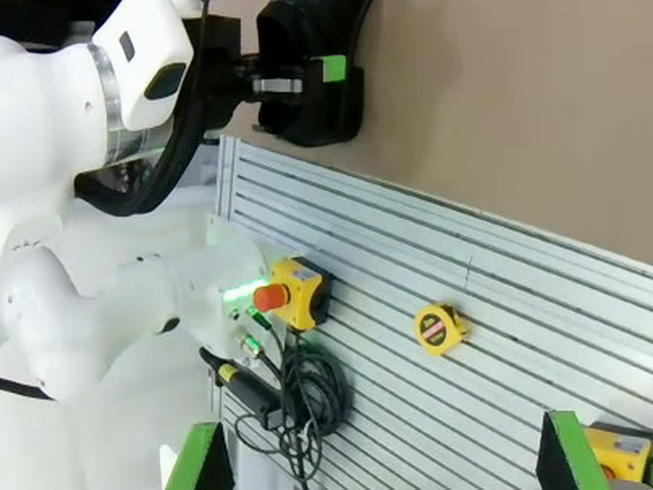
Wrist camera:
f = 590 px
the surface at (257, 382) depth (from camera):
96.7 cm
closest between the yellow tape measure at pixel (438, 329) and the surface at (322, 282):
the yellow tape measure at pixel (438, 329)
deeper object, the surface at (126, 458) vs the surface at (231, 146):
the surface at (126, 458)
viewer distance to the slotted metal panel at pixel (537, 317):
59.9 cm
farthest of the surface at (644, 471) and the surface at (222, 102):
the surface at (644, 471)
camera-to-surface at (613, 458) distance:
48.4 cm
